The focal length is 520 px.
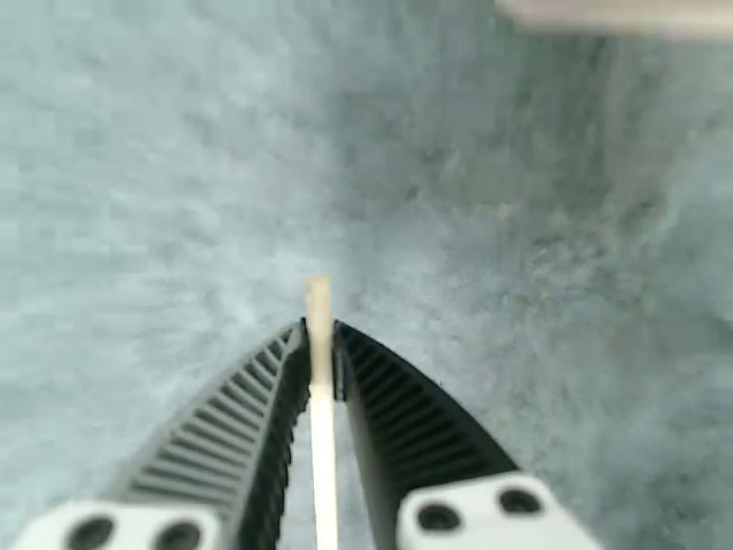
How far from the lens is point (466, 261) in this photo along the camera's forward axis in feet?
0.538

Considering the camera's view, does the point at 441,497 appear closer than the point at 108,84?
Yes

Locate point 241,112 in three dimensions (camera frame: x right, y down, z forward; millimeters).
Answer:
(-37, -49, 157)

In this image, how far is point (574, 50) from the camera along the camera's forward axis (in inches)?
5.77

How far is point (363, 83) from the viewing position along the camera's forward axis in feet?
0.500

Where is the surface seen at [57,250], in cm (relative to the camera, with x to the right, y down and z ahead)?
(-10.1, -0.9, 17.1)

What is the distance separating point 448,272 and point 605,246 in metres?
0.048

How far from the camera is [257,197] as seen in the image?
16.3 cm

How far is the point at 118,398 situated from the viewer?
0.183 metres

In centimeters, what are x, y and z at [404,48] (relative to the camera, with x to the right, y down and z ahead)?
(1.2, -6.6, 14.9)

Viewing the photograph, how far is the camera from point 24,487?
0.637 feet

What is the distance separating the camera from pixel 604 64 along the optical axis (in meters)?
0.147

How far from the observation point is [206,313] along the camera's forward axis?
17.4 centimetres

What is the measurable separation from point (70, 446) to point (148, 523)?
14.5 cm

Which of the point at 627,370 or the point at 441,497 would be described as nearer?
the point at 441,497

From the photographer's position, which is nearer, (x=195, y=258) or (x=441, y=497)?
(x=441, y=497)

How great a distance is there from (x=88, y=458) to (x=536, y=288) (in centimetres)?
16.9

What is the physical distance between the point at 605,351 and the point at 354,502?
0.331ft

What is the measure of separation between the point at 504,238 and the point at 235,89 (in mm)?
94

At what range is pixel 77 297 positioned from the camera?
6.89 inches
